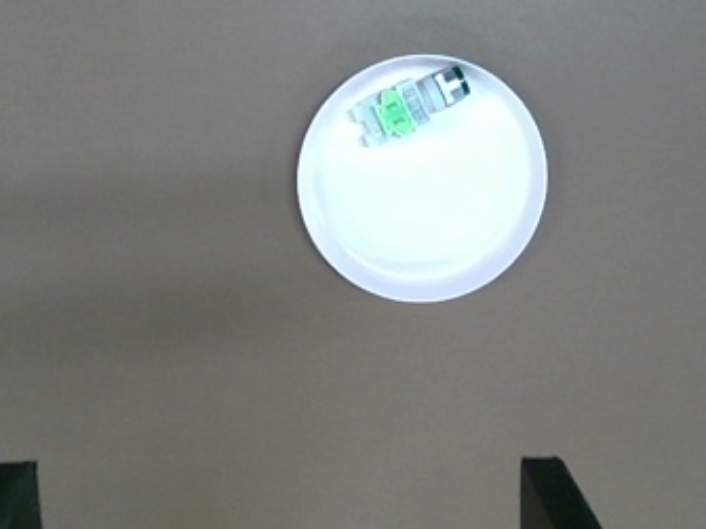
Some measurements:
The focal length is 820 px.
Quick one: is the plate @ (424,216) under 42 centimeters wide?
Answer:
yep
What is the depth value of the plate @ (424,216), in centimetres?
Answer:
61.8 centimeters
